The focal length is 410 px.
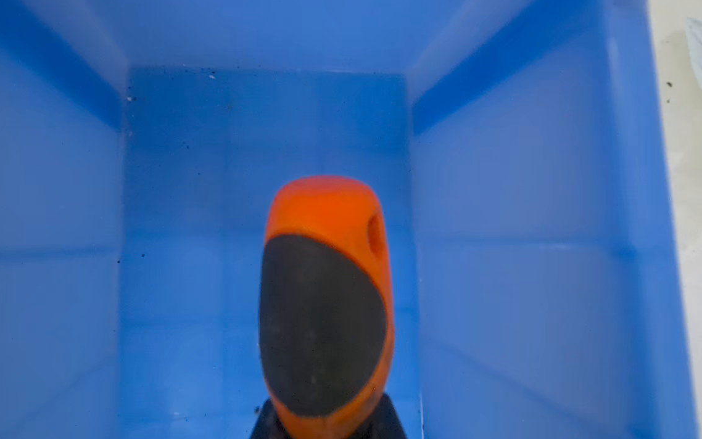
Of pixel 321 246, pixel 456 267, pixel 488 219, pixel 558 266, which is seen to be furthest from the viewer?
pixel 456 267

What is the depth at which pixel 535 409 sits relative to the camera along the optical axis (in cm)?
11.9

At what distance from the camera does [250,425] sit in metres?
0.17

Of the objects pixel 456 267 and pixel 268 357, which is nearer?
pixel 268 357

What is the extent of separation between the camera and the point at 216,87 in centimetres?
17.7

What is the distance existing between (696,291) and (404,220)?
0.16 m

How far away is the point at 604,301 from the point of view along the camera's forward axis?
0.10m

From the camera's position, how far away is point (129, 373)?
0.17 metres

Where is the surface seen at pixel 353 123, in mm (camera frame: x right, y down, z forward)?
(1, -42, 190)

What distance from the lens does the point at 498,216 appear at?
5.20 inches

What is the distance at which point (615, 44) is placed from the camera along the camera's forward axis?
0.09 m

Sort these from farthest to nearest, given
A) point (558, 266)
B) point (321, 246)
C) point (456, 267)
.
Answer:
point (456, 267), point (558, 266), point (321, 246)

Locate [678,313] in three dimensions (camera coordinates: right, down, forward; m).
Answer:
(0.065, 0.017, 0.089)

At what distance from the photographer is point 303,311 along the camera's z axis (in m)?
0.07

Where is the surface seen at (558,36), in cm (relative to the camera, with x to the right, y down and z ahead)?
(5.1, -4.3, 10.3)

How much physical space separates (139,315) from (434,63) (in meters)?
0.15

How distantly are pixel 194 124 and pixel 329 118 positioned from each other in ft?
0.20

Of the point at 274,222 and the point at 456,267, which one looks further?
the point at 456,267

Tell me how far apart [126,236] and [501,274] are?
143 mm

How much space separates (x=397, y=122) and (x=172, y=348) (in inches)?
5.27

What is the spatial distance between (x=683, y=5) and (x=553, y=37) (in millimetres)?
200

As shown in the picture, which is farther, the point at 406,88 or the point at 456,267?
the point at 406,88

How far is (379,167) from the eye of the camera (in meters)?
0.19
